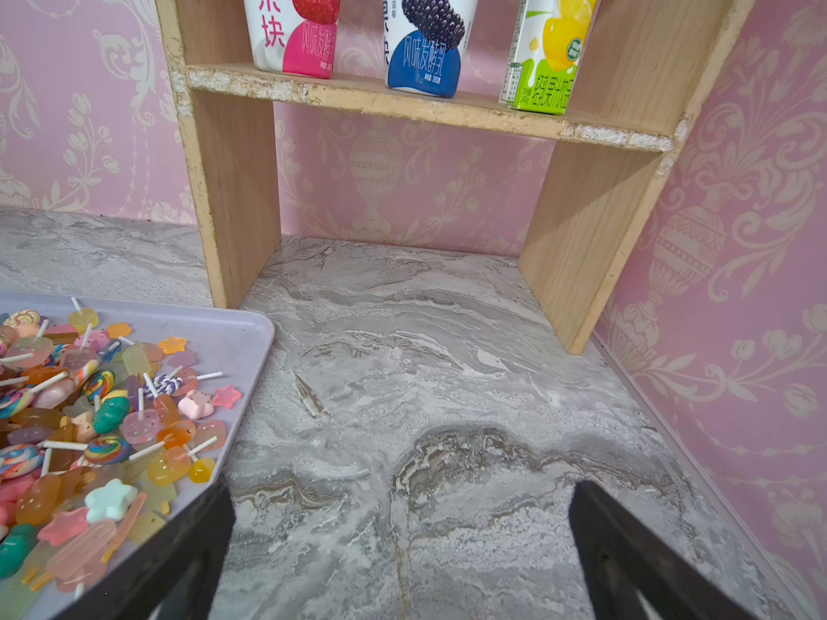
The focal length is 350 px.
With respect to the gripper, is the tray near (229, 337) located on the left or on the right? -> Left.
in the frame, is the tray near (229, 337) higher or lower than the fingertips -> Higher.
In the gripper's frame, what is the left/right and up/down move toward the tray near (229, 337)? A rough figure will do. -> Left by 17 centimetres, down by 9 centimetres.
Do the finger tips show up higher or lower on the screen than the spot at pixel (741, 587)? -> Higher.
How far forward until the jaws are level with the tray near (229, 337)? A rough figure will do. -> Roughly 23 centimetres.
